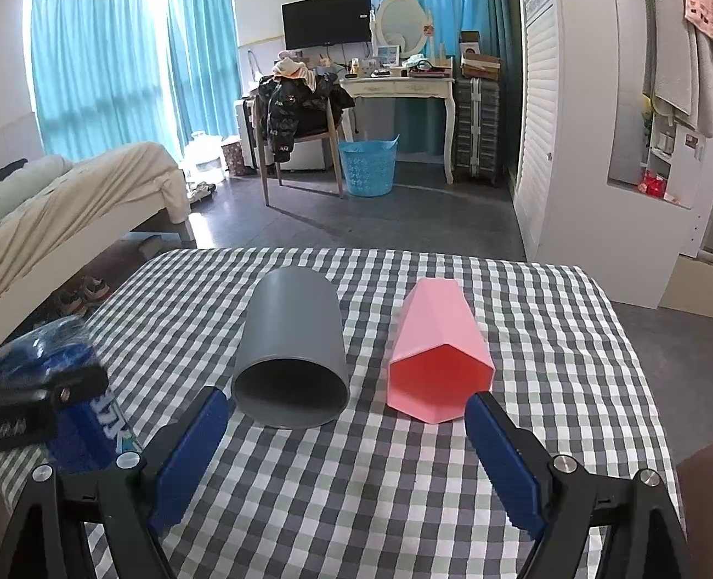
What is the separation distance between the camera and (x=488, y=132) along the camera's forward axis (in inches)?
72.69

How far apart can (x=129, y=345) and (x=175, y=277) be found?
0.118 m

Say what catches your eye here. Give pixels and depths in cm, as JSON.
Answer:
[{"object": "checked tablecloth", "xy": [403, 507], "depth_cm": 16.1}, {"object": "grey cup", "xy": [292, 354], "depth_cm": 17.4}, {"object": "pink cup", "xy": [439, 351], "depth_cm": 17.8}, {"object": "blue plastic cup", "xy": [83, 432], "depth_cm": 12.0}]

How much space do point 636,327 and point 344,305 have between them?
1.191 metres

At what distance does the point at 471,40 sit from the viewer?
1.798m

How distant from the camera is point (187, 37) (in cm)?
242.4

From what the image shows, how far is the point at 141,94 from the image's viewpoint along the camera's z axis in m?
2.453

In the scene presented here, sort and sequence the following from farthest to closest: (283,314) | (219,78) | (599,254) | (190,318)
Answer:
(219,78) > (599,254) > (190,318) > (283,314)

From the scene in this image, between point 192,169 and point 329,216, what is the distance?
1591 mm

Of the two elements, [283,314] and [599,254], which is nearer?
[283,314]

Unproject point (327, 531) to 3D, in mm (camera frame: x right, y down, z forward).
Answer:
(-15, 133, 152)

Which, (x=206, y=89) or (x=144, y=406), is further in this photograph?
(x=206, y=89)

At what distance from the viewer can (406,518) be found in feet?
0.510

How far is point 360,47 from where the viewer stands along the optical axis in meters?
2.110

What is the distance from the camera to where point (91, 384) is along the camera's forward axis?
127mm

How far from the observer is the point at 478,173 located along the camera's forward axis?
79.78 inches

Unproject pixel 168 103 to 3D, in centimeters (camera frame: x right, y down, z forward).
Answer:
(-199.1, -201.1, 281.6)

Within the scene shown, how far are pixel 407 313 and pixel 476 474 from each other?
115mm
